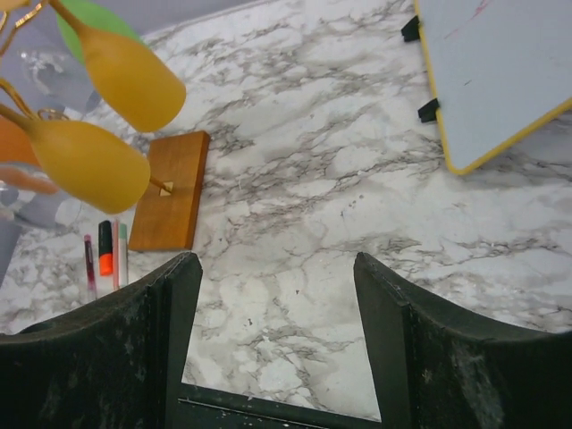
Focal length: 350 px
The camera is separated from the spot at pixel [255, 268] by 50.9 cm.
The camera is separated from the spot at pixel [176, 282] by 12.0 cm.
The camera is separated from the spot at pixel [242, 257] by 52.3 cm.
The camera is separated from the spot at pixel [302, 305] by 46.5 cm.
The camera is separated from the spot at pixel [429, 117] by 47.4 cm.
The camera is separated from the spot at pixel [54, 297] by 64.5 cm.
